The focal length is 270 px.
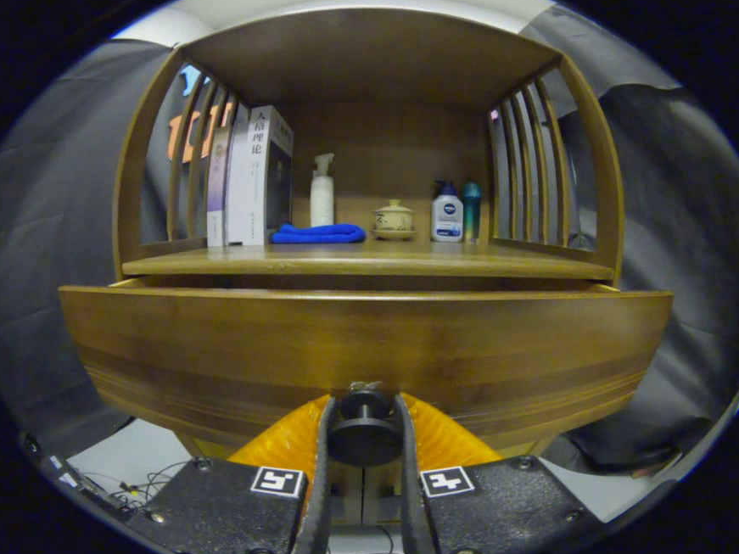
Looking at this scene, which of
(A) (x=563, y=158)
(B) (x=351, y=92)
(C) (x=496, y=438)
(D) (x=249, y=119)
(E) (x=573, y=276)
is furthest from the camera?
(B) (x=351, y=92)

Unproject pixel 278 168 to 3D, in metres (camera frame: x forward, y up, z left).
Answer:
(0.431, 0.223, 0.160)

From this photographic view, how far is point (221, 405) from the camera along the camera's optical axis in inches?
5.48

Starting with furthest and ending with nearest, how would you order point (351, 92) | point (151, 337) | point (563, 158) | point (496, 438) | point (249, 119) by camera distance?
point (351, 92) > point (249, 119) > point (563, 158) > point (496, 438) > point (151, 337)

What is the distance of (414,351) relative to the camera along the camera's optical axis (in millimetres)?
139

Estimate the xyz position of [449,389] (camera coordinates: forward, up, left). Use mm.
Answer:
(144, -76, -47)

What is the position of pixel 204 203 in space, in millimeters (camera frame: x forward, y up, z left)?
(369, 141, 267)

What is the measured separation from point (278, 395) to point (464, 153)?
0.598 metres

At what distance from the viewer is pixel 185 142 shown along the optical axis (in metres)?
0.275

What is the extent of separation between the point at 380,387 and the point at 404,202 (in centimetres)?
47.4

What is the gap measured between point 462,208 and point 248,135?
0.424 m

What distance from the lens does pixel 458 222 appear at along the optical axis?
514mm

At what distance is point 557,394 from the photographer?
151 millimetres

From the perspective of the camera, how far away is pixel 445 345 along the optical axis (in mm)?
139

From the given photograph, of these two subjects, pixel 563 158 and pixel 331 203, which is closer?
pixel 563 158

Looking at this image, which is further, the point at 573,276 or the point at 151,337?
the point at 573,276

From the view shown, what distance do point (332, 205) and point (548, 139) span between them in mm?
423

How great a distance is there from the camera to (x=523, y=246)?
406mm

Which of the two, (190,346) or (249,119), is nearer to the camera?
(190,346)

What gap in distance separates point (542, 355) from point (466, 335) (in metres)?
0.063

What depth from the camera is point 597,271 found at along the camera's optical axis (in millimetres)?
210

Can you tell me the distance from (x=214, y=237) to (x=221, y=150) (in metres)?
0.168

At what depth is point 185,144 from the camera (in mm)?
278
